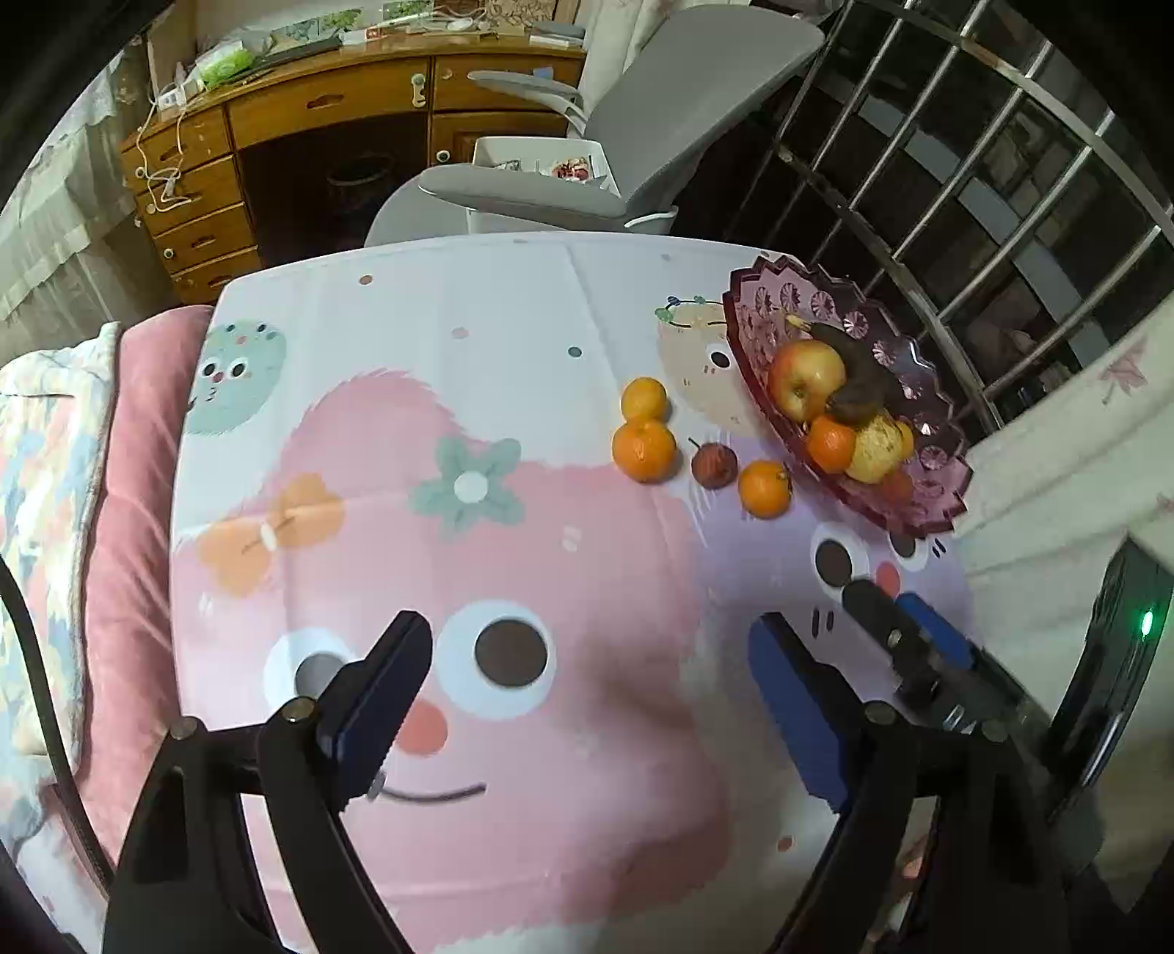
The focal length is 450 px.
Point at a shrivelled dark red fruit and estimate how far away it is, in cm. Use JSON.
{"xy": [714, 464], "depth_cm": 29.1}
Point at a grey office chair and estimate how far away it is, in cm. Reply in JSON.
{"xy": [661, 133], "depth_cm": 46.5}
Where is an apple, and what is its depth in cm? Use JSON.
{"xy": [804, 379], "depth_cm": 30.0}
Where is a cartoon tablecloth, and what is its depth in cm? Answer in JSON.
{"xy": [514, 382], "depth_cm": 31.3}
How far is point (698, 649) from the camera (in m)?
0.27
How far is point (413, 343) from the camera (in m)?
0.31
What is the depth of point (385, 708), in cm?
8.5
